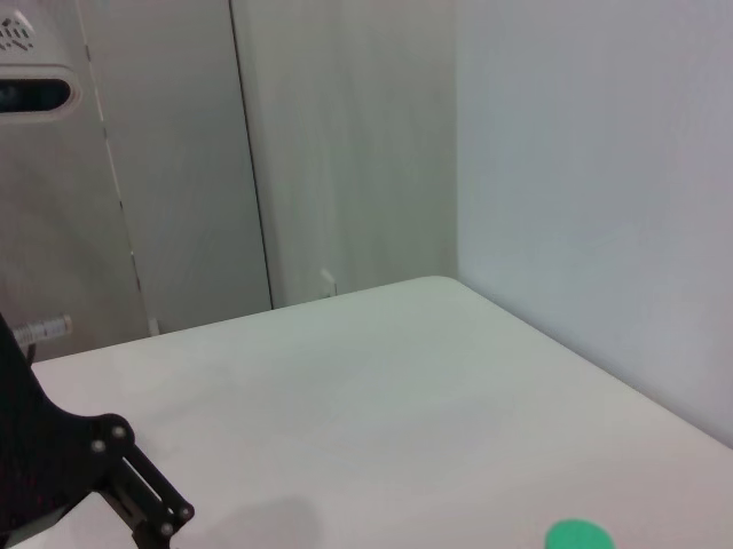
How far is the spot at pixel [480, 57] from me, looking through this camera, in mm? 673 millimetres
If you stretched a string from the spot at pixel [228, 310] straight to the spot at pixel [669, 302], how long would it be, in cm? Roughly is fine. 184 centimetres
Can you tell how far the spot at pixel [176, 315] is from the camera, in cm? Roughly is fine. 217 centimetres
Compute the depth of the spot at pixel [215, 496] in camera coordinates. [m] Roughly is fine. 0.46 metres
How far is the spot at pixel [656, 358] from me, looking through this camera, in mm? 537 millimetres
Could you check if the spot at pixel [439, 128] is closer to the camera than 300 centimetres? yes
